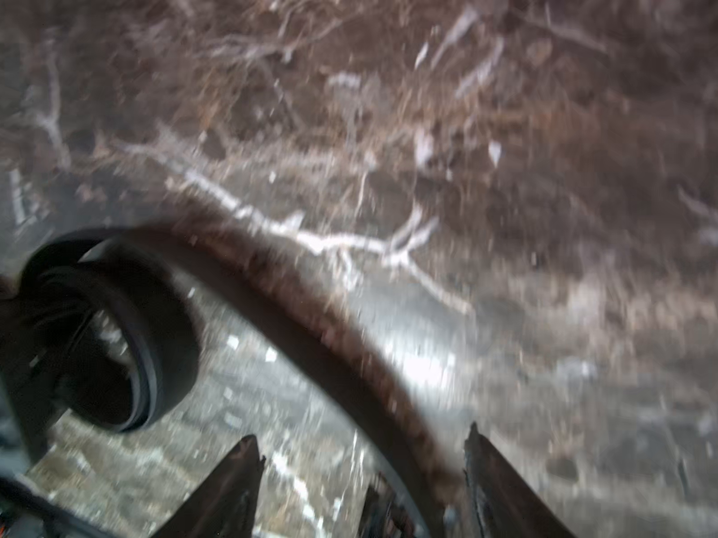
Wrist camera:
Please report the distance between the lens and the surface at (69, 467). 31 cm
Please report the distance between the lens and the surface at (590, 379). 14 cm
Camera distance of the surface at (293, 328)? 18 cm
